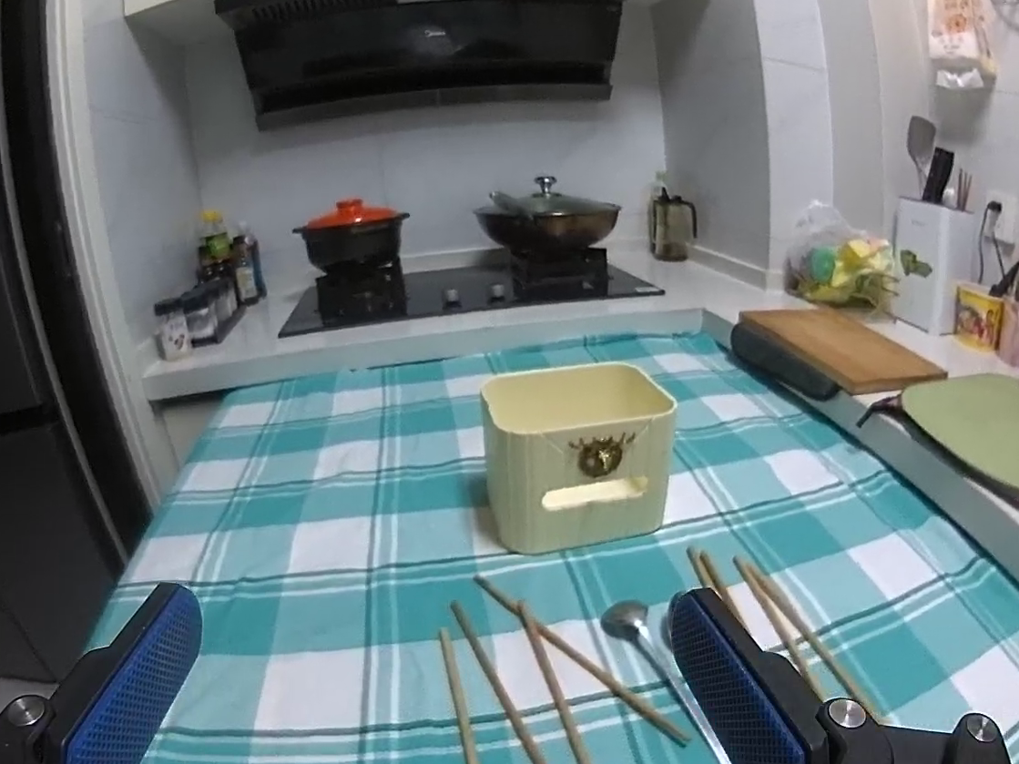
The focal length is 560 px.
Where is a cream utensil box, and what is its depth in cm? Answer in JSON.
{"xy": [576, 443], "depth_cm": 43.8}
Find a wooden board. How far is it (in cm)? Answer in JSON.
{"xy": [845, 349], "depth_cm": 63.8}
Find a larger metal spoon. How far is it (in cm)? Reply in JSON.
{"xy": [622, 619], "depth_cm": 38.6}
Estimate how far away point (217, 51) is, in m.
1.120
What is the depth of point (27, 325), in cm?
78.1
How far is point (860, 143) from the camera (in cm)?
78.2
